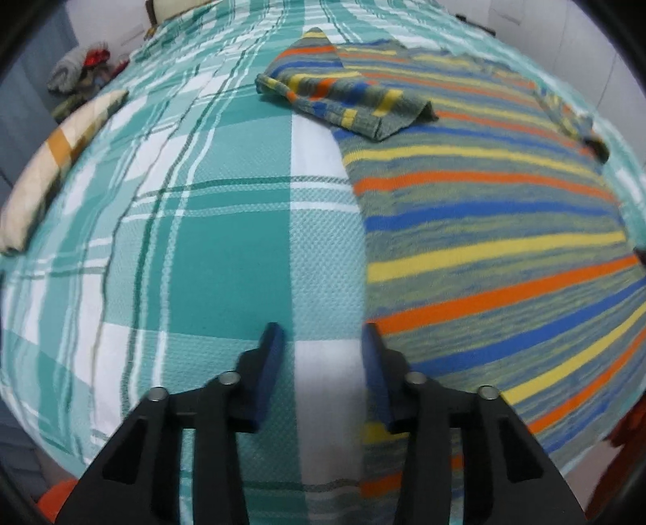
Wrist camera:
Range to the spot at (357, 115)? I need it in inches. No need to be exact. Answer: about 6 inches
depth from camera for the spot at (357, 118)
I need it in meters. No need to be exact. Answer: about 0.14 meters
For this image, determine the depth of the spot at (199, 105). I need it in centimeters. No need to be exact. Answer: about 19 centimeters
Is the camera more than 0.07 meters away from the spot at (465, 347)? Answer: yes
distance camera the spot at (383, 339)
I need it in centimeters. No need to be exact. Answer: about 9 centimeters
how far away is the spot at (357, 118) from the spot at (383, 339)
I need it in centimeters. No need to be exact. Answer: about 14 centimeters
